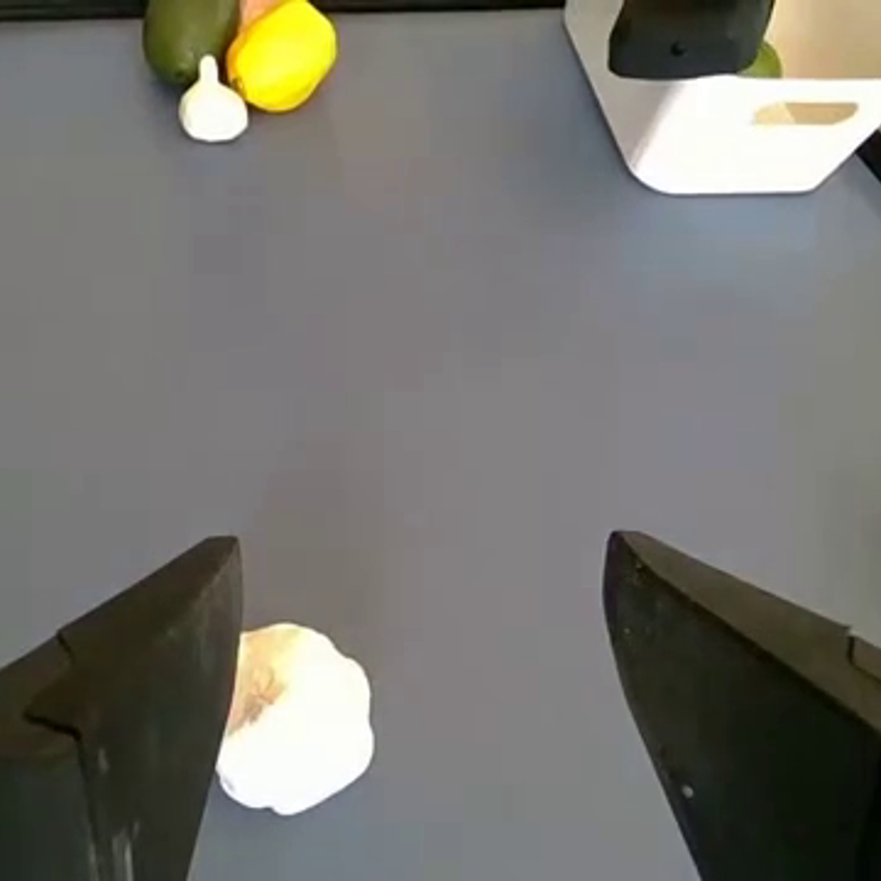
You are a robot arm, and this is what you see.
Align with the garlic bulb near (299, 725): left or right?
Left
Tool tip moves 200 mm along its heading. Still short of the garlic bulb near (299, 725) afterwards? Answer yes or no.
No
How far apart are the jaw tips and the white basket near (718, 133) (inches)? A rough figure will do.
16 in
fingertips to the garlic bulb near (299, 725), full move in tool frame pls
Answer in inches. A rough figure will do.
Left: 1 in, then down: 4 in, then forward: 4 in
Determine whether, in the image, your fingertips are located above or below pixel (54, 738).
Above
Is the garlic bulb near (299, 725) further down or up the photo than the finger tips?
Down
